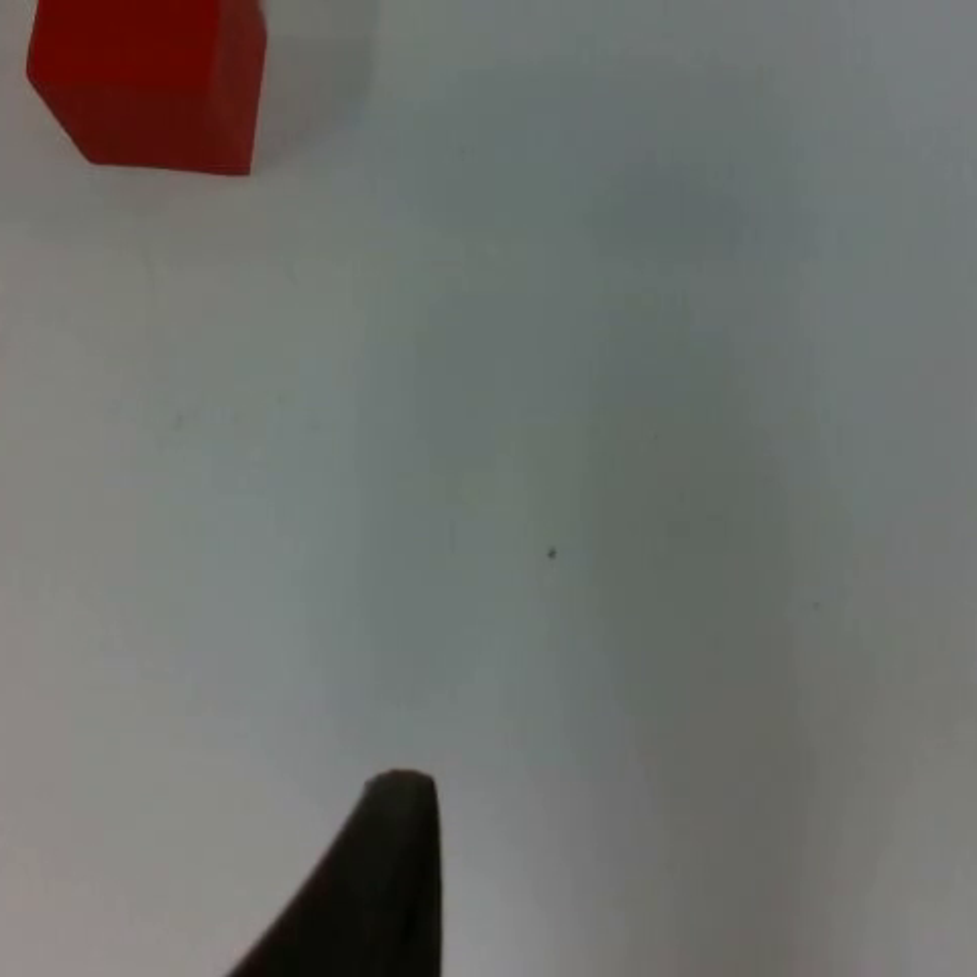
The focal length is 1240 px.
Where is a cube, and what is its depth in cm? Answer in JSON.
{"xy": [149, 78], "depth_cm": 32.0}
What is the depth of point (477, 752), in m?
0.336
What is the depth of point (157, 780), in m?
0.336
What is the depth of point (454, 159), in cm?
37.0
